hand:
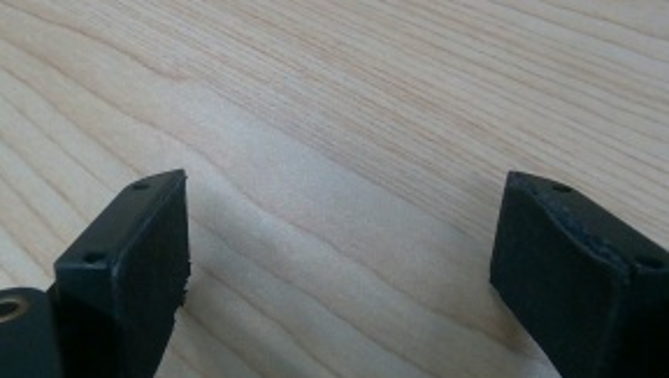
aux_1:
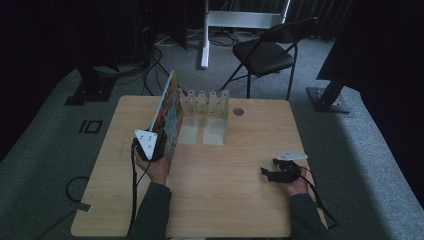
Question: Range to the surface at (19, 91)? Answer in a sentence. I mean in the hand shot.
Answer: Looking through the camera, the surface at (19, 91) is about 13.4 cm away.

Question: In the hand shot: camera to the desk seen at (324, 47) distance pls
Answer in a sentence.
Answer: The range from the camera to the desk seen at (324, 47) is 14.2 cm.

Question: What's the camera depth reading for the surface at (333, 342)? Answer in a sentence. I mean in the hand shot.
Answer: The range from the camera to the surface at (333, 342) is 10.3 cm.

